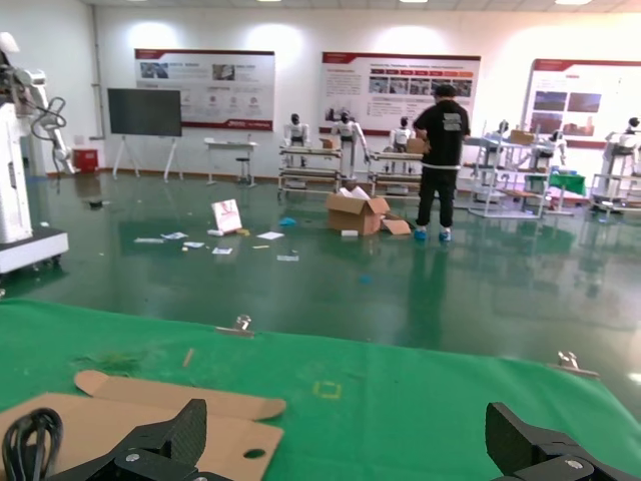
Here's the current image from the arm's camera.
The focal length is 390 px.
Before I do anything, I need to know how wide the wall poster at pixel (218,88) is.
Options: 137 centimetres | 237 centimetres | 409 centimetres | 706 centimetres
137 centimetres

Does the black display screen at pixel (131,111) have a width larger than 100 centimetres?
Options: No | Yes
No

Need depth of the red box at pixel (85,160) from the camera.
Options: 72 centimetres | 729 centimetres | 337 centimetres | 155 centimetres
729 centimetres

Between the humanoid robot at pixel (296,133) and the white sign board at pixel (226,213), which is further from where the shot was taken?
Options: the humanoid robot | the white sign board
the humanoid robot

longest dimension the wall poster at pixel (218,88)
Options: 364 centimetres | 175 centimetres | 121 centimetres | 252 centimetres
252 centimetres

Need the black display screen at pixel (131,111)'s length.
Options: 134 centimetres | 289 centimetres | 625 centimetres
134 centimetres

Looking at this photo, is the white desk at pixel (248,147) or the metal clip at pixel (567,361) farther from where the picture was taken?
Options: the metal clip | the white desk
the white desk

